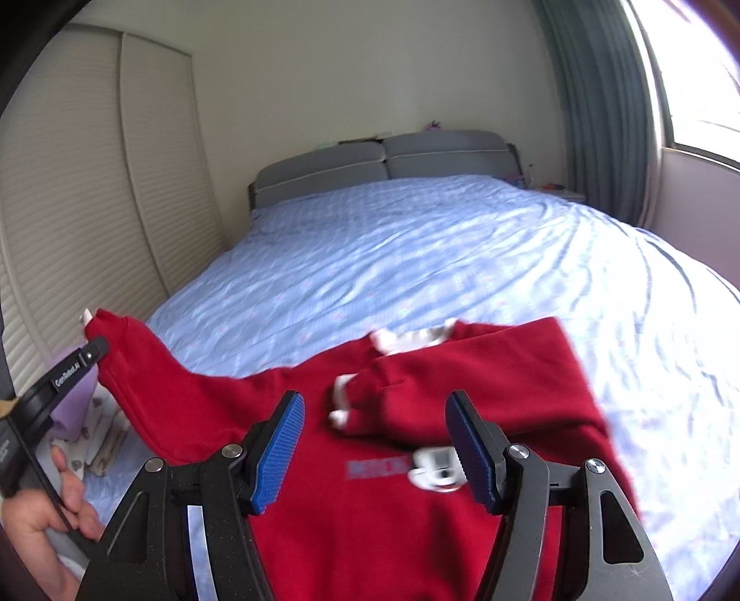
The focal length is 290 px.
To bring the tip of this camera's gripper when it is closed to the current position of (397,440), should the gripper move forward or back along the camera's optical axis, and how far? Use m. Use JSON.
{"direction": "forward", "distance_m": 0.131}

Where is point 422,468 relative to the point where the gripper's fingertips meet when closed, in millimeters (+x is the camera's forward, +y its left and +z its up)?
(104, -43, -102)

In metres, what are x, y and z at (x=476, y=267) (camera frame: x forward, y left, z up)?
(0.523, -0.197, 0.097)

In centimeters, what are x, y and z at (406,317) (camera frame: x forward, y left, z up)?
(42.8, -4.9, 0.1)

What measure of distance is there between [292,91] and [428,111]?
3.404ft

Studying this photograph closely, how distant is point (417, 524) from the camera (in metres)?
0.19

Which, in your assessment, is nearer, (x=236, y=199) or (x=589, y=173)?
(x=589, y=173)

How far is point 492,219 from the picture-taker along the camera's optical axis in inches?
33.11

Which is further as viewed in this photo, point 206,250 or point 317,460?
point 206,250

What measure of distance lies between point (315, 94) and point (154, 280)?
1699 millimetres

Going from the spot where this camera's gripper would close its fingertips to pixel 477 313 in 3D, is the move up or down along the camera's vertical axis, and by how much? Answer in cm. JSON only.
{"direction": "up", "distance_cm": 4.3}

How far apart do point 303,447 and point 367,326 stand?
20.9 centimetres

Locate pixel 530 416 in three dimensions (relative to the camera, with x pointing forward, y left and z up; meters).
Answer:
(0.225, -0.145, -0.092)

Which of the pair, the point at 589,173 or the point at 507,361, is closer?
the point at 507,361

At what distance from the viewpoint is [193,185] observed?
5.423 feet

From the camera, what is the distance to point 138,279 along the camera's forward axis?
1.14 metres

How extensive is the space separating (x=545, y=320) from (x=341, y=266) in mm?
464

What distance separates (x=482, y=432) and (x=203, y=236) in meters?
2.26

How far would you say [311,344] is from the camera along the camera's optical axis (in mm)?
406

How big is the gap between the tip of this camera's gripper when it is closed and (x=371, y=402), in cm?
16.4

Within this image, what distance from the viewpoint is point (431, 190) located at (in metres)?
1.31

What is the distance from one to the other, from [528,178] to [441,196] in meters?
1.25

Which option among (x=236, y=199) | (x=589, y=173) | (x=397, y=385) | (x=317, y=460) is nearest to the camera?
(x=317, y=460)

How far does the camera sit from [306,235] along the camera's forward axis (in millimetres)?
1071

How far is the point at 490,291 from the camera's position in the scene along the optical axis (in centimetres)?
44.2

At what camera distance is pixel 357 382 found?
0.995 feet

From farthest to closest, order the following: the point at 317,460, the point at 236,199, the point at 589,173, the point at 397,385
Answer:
the point at 236,199 > the point at 589,173 > the point at 397,385 > the point at 317,460
